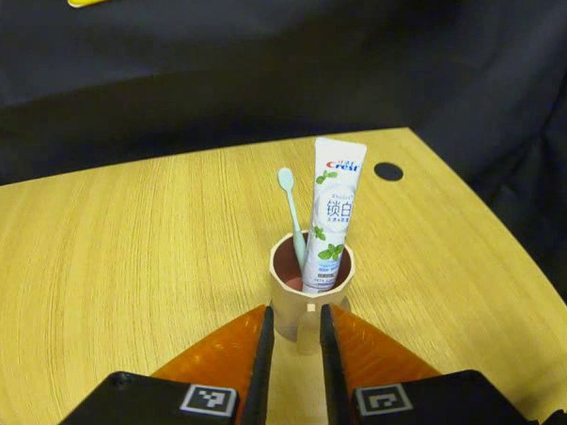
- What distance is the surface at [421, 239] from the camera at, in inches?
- Approximately 13.1 inches
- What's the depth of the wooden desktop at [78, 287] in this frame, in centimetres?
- Approximately 28.1 centimetres
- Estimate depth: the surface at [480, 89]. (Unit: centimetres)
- Approximately 37.7 centimetres
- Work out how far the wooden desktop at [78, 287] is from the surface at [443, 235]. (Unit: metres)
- Approximately 0.452 metres
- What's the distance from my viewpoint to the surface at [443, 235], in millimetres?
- Approximately 337 millimetres
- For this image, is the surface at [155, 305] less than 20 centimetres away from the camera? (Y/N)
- N
